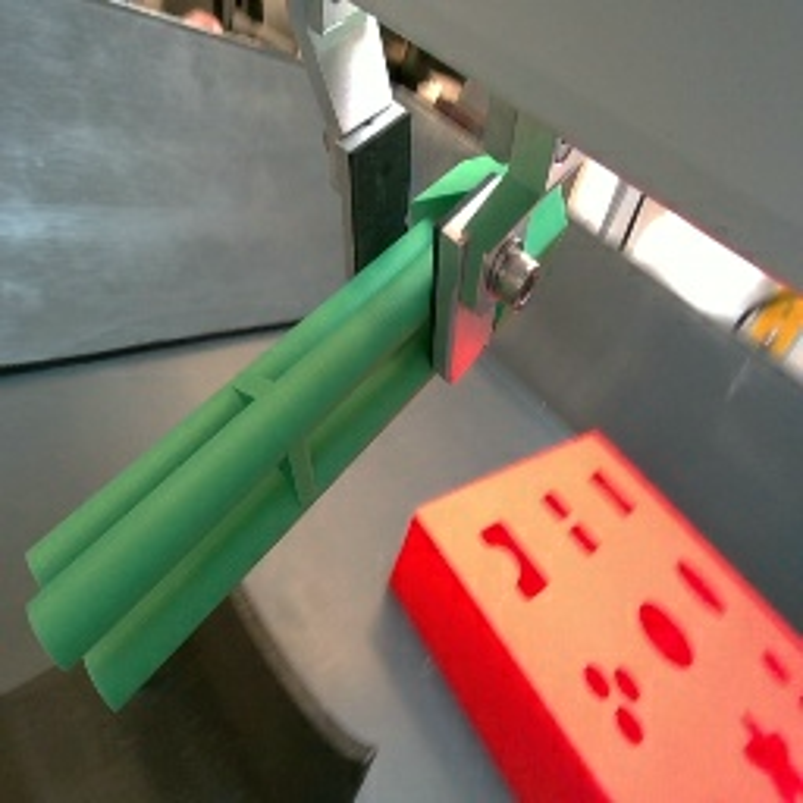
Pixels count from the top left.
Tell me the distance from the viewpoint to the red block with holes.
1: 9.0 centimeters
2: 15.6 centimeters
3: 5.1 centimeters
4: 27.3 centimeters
4
